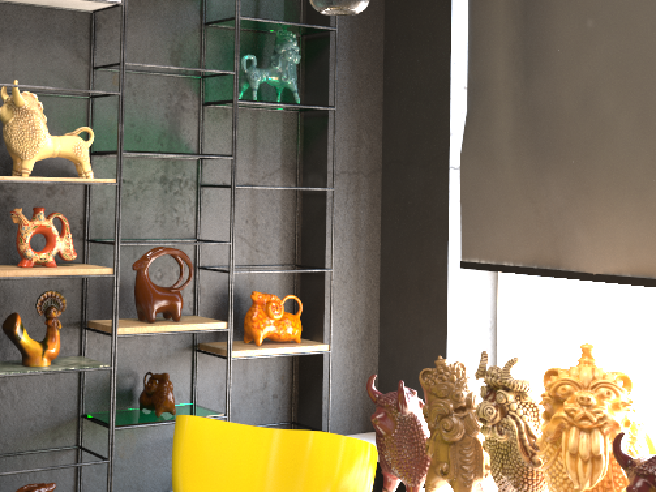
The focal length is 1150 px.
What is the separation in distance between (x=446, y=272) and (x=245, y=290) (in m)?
0.85

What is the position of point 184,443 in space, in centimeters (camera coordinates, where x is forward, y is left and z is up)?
(363, 44, -60)

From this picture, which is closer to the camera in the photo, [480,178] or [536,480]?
[536,480]

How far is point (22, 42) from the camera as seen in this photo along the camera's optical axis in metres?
4.26

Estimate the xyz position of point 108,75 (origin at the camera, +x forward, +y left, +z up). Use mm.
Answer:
(4477, 865, 672)

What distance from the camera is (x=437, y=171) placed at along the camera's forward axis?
4.79 m

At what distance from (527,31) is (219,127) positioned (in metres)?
1.32

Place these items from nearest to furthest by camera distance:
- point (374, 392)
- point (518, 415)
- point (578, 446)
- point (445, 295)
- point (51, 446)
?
1. point (578, 446)
2. point (518, 415)
3. point (374, 392)
4. point (51, 446)
5. point (445, 295)

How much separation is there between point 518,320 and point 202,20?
6.04 ft

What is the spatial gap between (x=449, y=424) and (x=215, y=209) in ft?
4.95

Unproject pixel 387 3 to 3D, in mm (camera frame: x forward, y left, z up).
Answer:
(5033, -266, 1070)

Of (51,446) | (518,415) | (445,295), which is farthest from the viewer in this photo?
(445,295)

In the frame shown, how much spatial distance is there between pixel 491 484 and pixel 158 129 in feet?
6.10

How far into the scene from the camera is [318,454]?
11.3 feet

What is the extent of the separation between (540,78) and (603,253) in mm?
695

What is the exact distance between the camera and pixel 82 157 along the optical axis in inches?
165

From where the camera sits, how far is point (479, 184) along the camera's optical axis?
15.1 ft

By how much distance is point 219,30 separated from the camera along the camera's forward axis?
4.77 meters

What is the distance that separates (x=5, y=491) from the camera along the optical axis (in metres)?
4.34

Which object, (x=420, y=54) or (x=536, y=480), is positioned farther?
(x=420, y=54)

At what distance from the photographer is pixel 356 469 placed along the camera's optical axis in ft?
11.4

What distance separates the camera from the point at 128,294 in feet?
15.1
